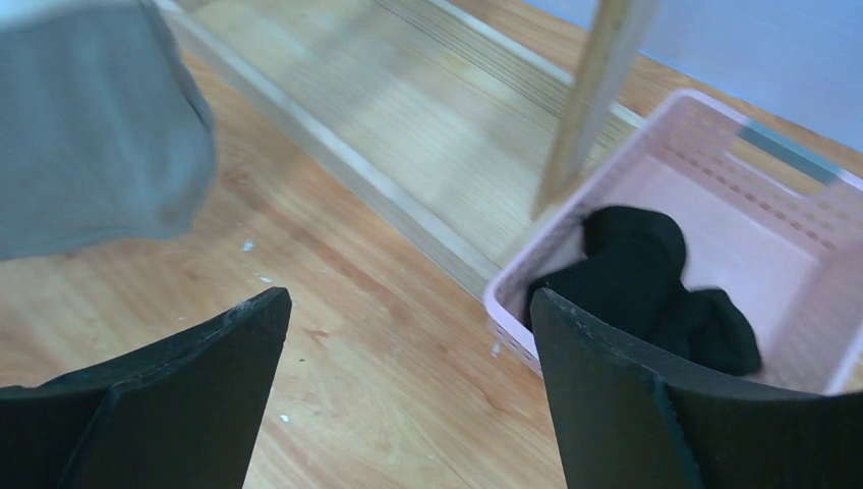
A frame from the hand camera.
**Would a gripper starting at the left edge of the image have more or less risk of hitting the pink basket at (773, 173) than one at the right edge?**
less

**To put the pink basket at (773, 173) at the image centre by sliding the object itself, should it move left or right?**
left

